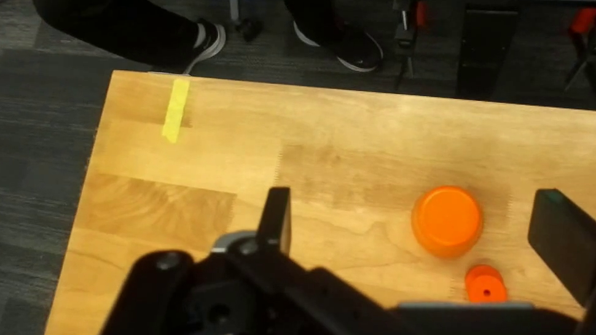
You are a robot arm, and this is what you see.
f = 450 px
Operator: From the viewpoint of this shot, is the spot at (448, 18) under 0.65 m away?
A: No
B: Yes
Robot: A
Operator: How much more depth does the spot at (53, 240) have than the spot at (425, 187)?
A: 0.27 m
B: 1.11 m
C: 0.55 m
D: 2.24 m
Robot: B
Operator: Judge whether the spot at (218, 8) lies more than 1 m away from the camera.
A: No
B: Yes
Robot: B
Operator: How much extra depth does the spot at (309, 171) have over the spot at (496, 315)?
A: 0.46 m
B: 1.96 m
C: 0.95 m
Robot: A
Operator: Tell me the distance from the camera to the spot at (371, 73).
A: 2.08 m
B: 3.14 m
C: 1.38 m
D: 4.72 m
Robot: C
Operator: Could you work out the distance between the spot at (371, 73) and the spot at (448, 18)?
A: 0.14 m
B: 0.29 m
Robot: B
